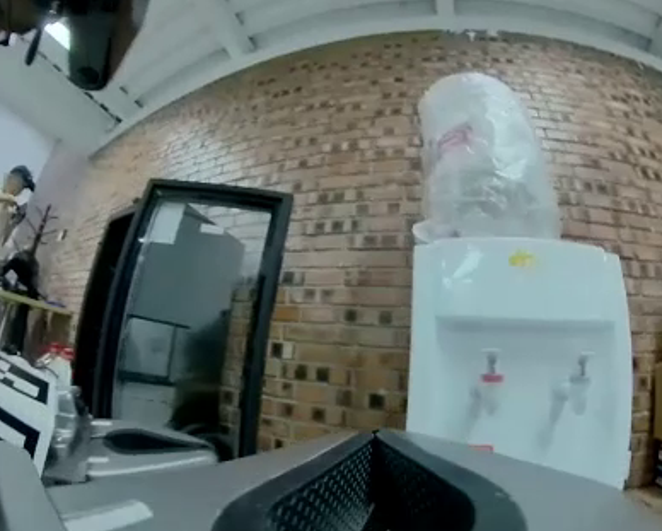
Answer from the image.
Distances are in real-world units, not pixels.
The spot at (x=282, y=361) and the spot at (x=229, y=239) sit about 0.407 metres from each other.
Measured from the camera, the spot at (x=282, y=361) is 0.778 metres away.
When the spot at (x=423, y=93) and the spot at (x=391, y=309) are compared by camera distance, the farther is the spot at (x=423, y=93).
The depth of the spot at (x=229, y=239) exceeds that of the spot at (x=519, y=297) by 0.353 metres.
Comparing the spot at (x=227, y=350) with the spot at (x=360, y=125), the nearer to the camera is the spot at (x=227, y=350).
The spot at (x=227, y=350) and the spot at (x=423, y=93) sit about 1.218 metres from each other.
